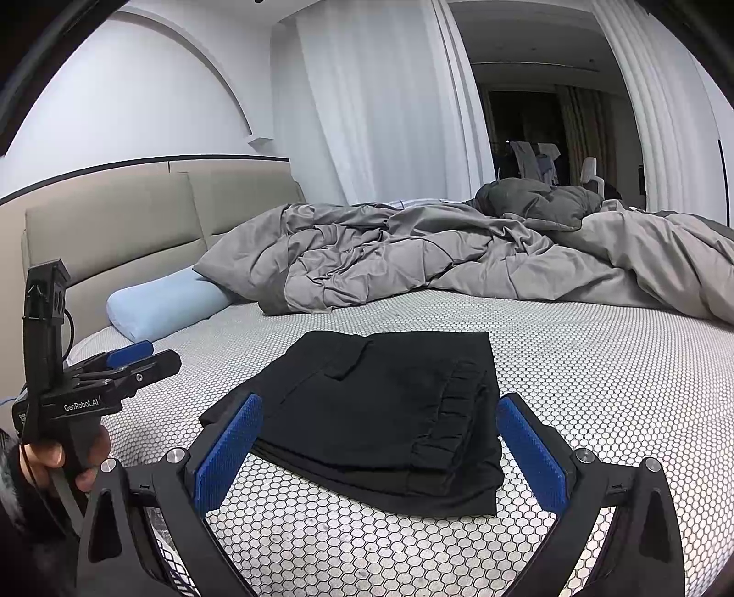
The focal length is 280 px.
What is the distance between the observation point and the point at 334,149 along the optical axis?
202.4 centimetres

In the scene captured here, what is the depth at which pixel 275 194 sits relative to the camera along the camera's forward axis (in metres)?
1.91

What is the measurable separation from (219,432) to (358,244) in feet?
2.81

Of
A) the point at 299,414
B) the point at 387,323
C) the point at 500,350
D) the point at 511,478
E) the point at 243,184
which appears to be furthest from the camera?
the point at 243,184

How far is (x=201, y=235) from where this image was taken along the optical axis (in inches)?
51.07

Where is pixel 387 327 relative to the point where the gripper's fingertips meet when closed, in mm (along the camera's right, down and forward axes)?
(23, -7, 432)

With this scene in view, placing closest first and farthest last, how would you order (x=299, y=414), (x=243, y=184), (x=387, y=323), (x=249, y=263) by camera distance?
(x=299, y=414) → (x=387, y=323) → (x=249, y=263) → (x=243, y=184)

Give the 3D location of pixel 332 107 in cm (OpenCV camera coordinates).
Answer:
(-36.9, -173.4, 190.9)

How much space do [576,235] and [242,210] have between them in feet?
5.88

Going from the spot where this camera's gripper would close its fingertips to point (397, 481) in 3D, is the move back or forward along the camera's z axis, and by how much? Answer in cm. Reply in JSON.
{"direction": "forward", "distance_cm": 5.8}

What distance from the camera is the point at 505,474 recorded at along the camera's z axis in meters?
0.19

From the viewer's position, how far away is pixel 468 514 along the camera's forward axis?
6.04 inches

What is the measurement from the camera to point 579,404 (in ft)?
0.78

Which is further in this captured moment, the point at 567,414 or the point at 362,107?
the point at 362,107

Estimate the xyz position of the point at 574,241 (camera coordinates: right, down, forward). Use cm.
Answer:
(48.4, -17.3, 54.5)

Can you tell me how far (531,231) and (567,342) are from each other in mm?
390

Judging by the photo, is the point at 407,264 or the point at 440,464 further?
the point at 407,264

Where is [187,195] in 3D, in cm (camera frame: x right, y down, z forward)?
(-104.8, -64.7, 120.9)

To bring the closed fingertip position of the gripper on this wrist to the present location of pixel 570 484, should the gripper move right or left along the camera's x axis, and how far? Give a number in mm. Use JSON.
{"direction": "right", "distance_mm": 54}

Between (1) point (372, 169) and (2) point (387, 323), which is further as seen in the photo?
(1) point (372, 169)

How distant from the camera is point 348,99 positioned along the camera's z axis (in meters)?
1.88

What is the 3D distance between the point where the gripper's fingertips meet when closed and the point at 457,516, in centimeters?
12.7

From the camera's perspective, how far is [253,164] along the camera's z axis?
5.674ft

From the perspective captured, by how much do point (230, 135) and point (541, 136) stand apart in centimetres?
429.9

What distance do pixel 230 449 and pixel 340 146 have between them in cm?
241.3

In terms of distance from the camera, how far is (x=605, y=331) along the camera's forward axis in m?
0.37

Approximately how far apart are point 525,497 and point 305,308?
0.65 metres
